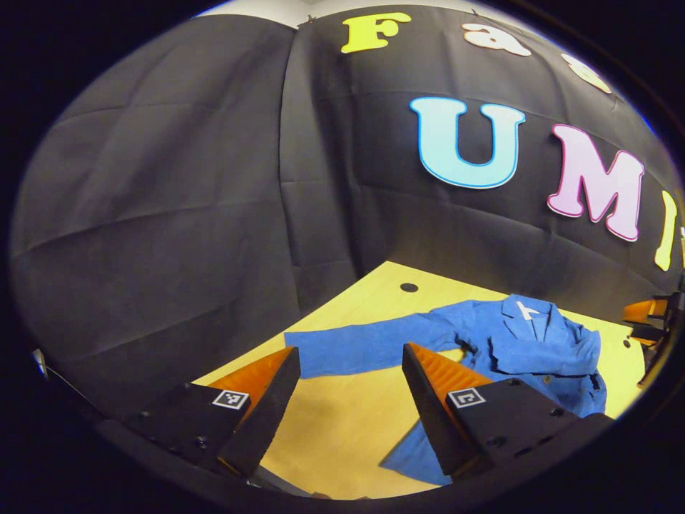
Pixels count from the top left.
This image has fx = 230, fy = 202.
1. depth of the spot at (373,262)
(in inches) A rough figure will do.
33
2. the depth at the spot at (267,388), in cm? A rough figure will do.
9
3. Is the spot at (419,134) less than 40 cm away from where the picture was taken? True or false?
False.
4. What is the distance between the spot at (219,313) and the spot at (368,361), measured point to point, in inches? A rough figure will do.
22
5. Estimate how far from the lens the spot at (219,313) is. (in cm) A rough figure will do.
67
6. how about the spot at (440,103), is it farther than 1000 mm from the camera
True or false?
False.
